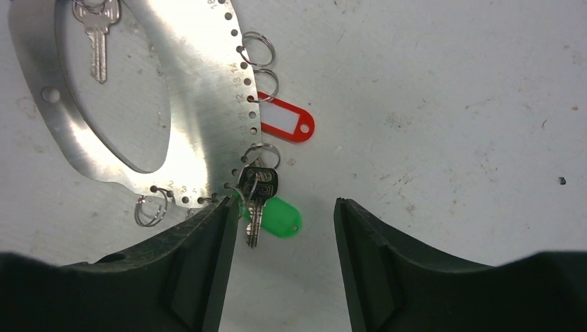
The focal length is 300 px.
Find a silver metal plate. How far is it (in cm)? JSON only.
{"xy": [192, 30], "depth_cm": 17.8}
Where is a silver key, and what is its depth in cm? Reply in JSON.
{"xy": [98, 16], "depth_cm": 17.0}
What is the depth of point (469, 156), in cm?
21.5
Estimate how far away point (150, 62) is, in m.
0.18
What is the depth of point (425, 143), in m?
0.21
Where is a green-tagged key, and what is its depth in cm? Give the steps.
Position in the image: (282, 223)
Edge pixels: (263, 208), (300, 230)
Size in pixels = √((300 − 263)² + (230 − 208)²) = 43 px
Real size ≈ 2.9 cm
Depth = focal length × real size / size in pixels = 300 × 2.9 / 43 = 20.2 cm
